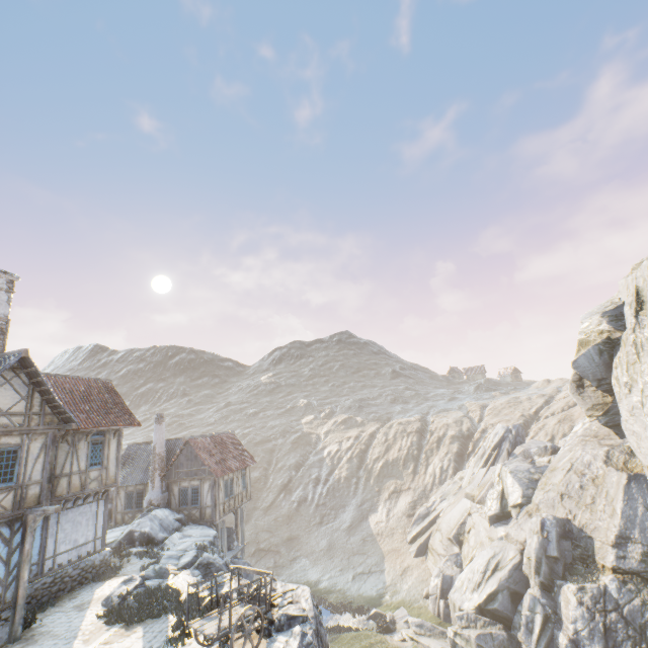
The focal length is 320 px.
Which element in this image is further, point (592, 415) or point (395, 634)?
point (592, 415)

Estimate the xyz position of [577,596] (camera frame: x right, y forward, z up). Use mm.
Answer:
(13516, 17266, -14541)

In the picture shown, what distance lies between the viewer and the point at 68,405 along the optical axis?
16.3 m

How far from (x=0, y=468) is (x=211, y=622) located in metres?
9.55

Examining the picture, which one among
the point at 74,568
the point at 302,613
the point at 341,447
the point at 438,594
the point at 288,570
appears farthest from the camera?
the point at 341,447

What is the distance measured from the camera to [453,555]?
2802 cm

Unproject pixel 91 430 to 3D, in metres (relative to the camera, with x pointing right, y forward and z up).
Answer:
(-11.67, 16.27, -5.36)

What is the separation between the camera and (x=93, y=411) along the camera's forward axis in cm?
1722

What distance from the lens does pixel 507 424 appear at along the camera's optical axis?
48.8 meters

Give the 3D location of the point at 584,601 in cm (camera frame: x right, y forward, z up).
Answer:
(1363, 1694, -1453)

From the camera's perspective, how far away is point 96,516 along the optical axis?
1661 cm

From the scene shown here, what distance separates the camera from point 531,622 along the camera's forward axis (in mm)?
18250

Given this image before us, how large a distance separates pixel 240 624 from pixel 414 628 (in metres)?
20.9

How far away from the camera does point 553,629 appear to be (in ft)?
57.7

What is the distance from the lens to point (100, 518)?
55.2ft

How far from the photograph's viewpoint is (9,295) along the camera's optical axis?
52.4 feet

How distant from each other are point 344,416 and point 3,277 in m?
66.6

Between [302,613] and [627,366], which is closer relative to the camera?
[302,613]

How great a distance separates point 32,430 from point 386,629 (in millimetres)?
26801

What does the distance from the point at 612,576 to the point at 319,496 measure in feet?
118

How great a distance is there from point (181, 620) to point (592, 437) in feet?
93.1

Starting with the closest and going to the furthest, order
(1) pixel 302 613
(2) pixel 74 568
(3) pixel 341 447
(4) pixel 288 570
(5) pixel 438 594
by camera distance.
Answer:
1. (1) pixel 302 613
2. (2) pixel 74 568
3. (5) pixel 438 594
4. (4) pixel 288 570
5. (3) pixel 341 447

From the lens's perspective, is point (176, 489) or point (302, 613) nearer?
point (302, 613)
